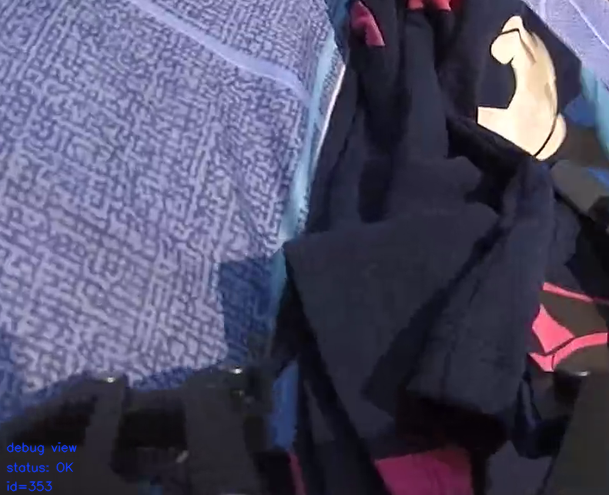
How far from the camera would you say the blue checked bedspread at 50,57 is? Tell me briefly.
Its depth is about 12.2 centimeters.
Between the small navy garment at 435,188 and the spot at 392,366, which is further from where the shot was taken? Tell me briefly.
The small navy garment at 435,188 sits farther back.
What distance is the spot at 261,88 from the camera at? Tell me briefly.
I'd say 15.9 centimeters.
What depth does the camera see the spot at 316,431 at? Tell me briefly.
That's 13.1 centimeters.
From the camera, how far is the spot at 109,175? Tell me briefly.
Looks like 12.2 centimeters.
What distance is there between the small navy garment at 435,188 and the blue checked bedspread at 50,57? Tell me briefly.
Straight line: 11.7 centimeters.
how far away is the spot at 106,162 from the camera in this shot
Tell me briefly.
12.3 centimeters, roughly.
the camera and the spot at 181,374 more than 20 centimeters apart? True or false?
False
